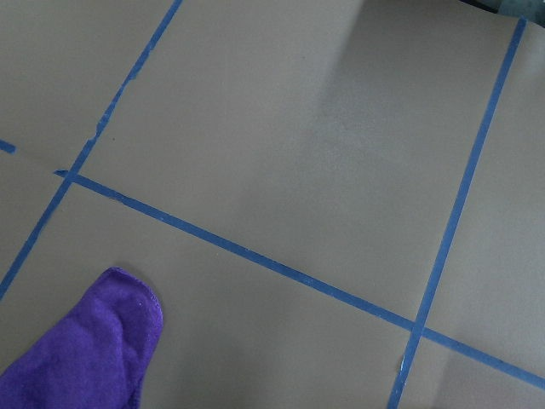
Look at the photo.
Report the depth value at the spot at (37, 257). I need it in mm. 409 mm.
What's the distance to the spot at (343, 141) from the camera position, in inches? 17.7 in.
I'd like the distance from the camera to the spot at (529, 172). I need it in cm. 44.6 cm.
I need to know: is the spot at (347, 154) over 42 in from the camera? No.
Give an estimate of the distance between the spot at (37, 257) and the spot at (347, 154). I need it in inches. 13.8 in.
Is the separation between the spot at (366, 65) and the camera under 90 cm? Yes.
